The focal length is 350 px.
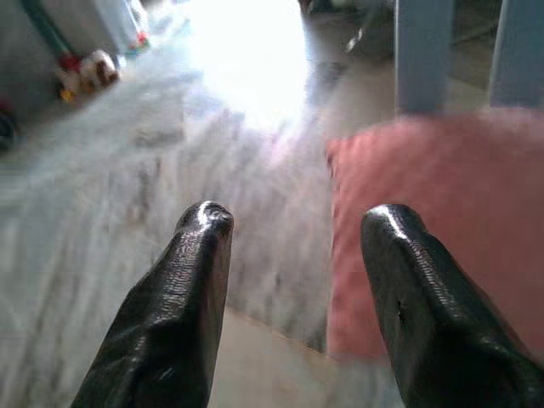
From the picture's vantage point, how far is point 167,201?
0.92 metres

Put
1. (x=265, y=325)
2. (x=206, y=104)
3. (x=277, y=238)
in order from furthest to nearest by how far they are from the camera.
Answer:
(x=206, y=104) → (x=277, y=238) → (x=265, y=325)

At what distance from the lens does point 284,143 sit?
974 mm

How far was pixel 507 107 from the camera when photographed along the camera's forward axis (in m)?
0.34

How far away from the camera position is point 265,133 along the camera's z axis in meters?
1.02

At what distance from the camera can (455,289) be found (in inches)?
2.48

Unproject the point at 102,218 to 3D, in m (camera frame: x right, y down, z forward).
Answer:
(-0.468, 0.033, 0.936)

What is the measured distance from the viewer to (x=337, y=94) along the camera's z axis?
3.517 ft

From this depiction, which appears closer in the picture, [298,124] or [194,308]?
[194,308]

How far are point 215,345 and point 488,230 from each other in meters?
0.24

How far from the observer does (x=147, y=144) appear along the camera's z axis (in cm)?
111.9

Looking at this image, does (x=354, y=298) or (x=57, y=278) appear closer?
(x=354, y=298)

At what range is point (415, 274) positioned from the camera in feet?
0.23

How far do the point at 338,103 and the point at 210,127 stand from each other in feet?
1.35

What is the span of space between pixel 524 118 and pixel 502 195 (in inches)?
3.96

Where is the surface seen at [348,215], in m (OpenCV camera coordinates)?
(0.062, 0.008, 0.290)

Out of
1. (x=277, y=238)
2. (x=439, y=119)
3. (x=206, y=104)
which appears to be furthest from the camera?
(x=206, y=104)

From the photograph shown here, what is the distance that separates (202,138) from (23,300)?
2.070 ft

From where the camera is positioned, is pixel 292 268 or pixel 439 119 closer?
pixel 439 119

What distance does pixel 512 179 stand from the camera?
26.0 centimetres

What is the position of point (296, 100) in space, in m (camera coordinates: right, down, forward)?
(0.071, -0.336, 1.102)

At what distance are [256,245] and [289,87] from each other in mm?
632

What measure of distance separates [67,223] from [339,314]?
939mm
